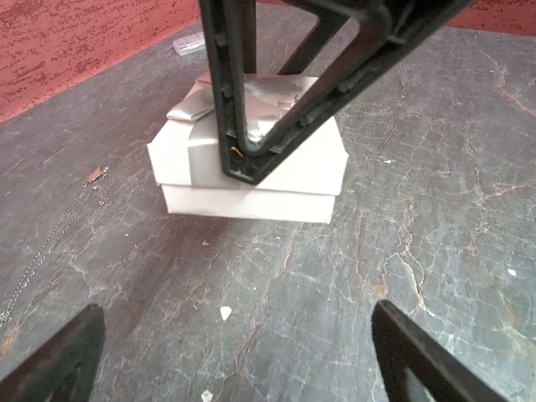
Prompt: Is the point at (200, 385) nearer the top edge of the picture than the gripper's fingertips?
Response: No.

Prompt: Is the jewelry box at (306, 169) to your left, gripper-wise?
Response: no

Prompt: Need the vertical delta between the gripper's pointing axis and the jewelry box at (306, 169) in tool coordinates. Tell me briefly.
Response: 0.041 meters up relative to the gripper axis.

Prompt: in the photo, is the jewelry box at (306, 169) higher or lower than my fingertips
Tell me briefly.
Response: In the photo, the jewelry box at (306, 169) appears higher than the fingertips.

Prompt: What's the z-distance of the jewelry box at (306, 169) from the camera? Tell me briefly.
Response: About 0.099 meters.

